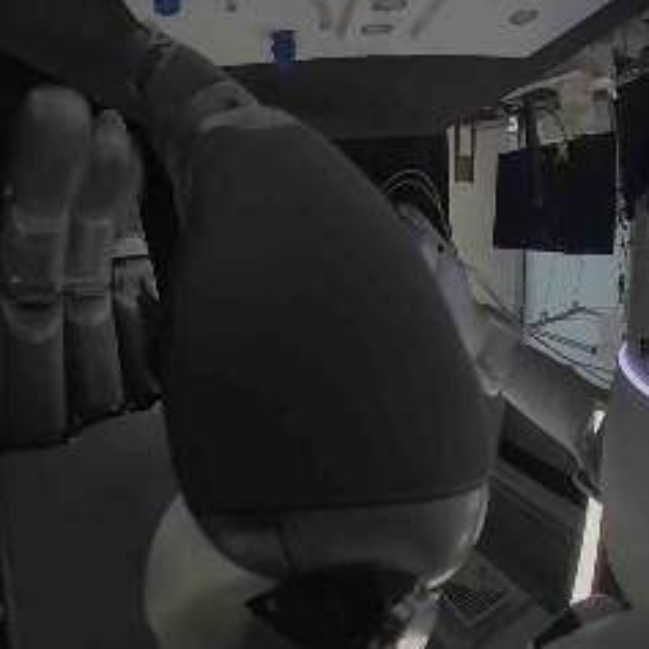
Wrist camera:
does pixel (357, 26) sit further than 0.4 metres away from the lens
no
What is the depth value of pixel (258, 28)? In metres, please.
0.246 metres
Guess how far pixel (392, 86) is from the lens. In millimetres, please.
430 millimetres
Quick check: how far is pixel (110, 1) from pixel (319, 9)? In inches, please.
5.9 inches
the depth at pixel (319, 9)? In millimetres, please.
222 millimetres
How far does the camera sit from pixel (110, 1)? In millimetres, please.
170 millimetres
